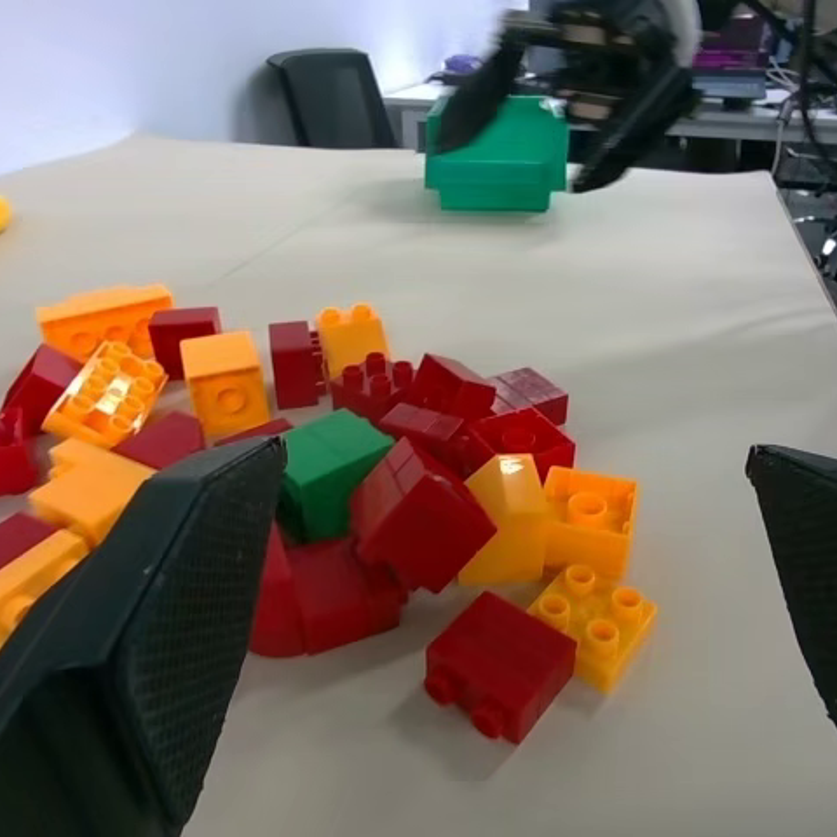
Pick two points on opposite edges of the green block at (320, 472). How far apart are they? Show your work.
Actual size ≈ 4.6 cm
Opposite edges: (289, 533), (351, 414)
Apparent size = sqrt((351 - 289)^2 + (533 - 414)^2) = 134 px
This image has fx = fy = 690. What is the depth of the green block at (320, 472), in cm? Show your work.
Distance from the camera = focal length * actual size / apparent size = 690 * 4.6 / 134 = 23.7 cm
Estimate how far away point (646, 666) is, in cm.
20.3
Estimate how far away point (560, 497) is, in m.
0.234
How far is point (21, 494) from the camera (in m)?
0.263
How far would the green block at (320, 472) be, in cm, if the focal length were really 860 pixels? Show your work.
Distance from the camera = focal length * actual size / apparent size = 860 * 4.6 / 134 = 29.5 cm
